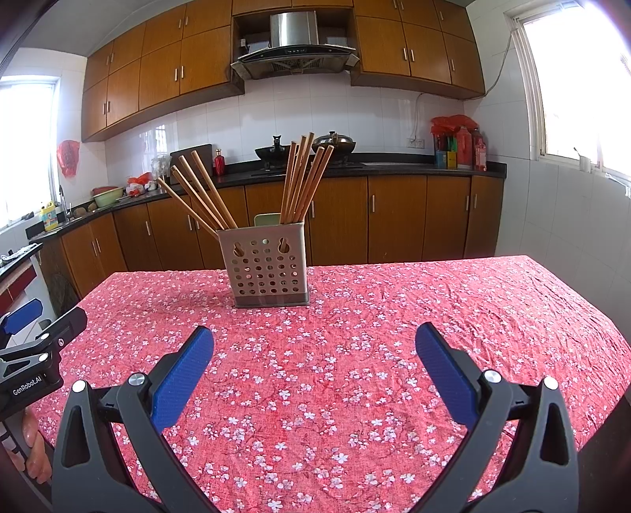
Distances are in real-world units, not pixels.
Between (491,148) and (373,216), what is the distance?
1.329 meters

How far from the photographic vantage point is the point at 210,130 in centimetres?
179.5

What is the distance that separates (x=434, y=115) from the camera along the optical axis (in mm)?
1801

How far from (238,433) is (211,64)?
6.671 ft

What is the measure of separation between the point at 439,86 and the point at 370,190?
1206 mm

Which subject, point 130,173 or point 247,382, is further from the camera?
point 130,173

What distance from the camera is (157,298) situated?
1.449 ft

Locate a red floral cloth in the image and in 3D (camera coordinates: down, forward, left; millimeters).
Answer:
(395, 315), at (95, 372, -129)

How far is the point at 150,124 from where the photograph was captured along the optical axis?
5.586 ft

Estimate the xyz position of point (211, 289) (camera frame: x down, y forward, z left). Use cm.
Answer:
(6.8, 47.8, 21.9)

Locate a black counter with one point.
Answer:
(395, 163)

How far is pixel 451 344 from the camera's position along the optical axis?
0.290 m

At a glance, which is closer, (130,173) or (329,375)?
(329,375)

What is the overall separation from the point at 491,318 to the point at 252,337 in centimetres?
39.3

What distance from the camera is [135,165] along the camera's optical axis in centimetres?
184.2

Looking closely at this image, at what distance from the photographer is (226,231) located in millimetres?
352

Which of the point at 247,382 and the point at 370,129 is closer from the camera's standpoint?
the point at 247,382

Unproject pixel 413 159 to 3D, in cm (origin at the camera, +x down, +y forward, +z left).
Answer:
(-87.5, 195.3, -89.0)

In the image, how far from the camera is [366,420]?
20.9 centimetres
